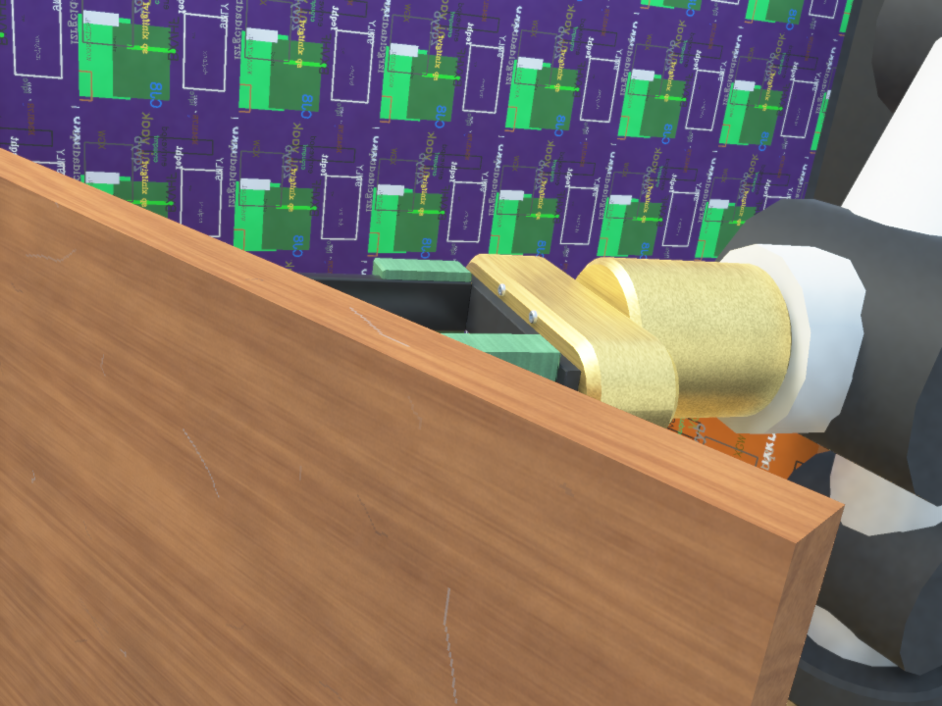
The picture puts the point at (897, 528) at a depth of 0.622 m.
From the point at (897, 528) to the point at (832, 406) it is 0.266 m.
In the depth comparison of the point at (832, 406) and the point at (650, 136), the closer one is the point at (832, 406).
Measured from the camera, the point at (870, 587) is 0.621 m away.
Comparing how far the point at (911, 576) and the point at (8, 419) are from the camera, the farther is the point at (911, 576).
The estimated distance from the point at (399, 16) to the point at (650, 136) is 0.190 m.
The estimated depth of the point at (399, 16) from the camera is 0.545 m.
The point at (8, 419) and the point at (870, 587) sit about 0.524 m from each other.
